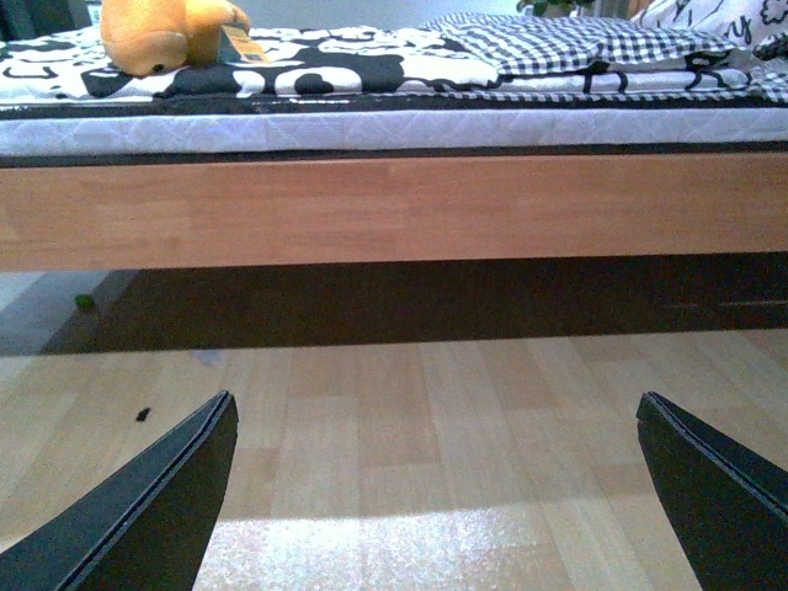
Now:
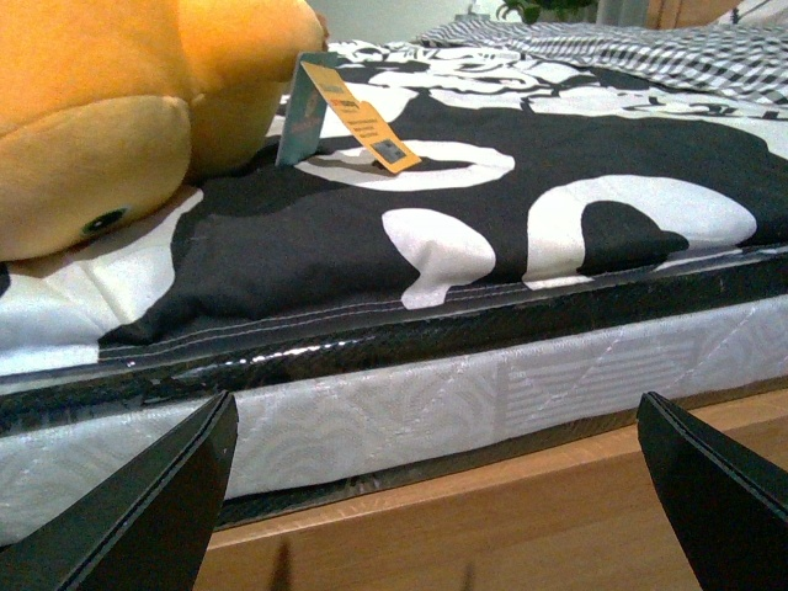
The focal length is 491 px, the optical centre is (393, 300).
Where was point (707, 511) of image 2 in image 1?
on the gripper
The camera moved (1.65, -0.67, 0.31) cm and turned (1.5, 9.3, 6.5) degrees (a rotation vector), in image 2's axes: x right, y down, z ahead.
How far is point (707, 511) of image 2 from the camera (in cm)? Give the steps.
Same point in image 1: it moves with the camera, so can't triangulate
Estimated depth: about 8.1 cm
